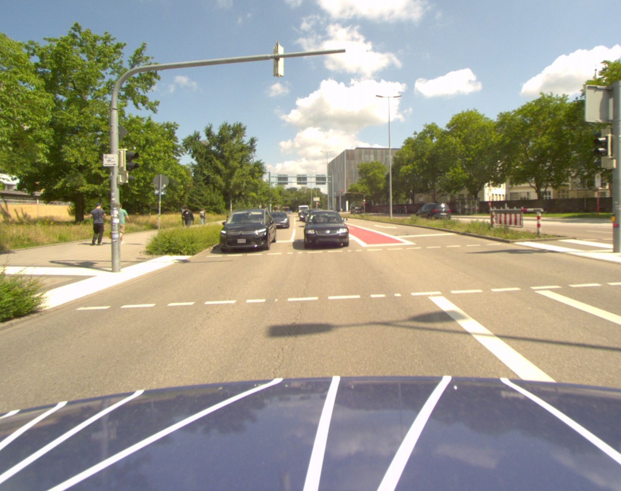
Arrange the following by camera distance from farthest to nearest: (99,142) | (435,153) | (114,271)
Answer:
(435,153)
(99,142)
(114,271)

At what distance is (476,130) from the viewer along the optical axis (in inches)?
2010

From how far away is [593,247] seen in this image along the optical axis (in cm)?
993

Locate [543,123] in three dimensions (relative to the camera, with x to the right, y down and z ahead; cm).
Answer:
(3321, -1723, 4238)

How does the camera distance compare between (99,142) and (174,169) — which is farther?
(174,169)

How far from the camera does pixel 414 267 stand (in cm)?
869

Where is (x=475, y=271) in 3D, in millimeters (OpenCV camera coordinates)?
(4046, 619, 7770)

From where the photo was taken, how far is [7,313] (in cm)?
530

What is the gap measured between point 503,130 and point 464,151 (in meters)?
8.49

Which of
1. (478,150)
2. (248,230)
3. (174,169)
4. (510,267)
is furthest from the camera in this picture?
(478,150)

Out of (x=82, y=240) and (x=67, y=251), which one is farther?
(x=82, y=240)

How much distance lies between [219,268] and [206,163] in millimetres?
53392

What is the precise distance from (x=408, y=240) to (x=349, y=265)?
256 inches

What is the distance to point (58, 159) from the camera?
2125cm

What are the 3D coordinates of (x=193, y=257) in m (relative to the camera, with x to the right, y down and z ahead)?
(-4.12, 0.36, 12.22)

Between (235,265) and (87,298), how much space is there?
4007 mm

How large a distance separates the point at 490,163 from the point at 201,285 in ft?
158

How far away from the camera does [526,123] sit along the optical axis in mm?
42804

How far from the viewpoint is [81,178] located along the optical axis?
20.7 metres

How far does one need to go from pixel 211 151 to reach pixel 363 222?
40818mm

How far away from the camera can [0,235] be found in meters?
14.9

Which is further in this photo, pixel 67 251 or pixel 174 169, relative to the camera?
pixel 174 169

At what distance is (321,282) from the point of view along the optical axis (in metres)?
7.52
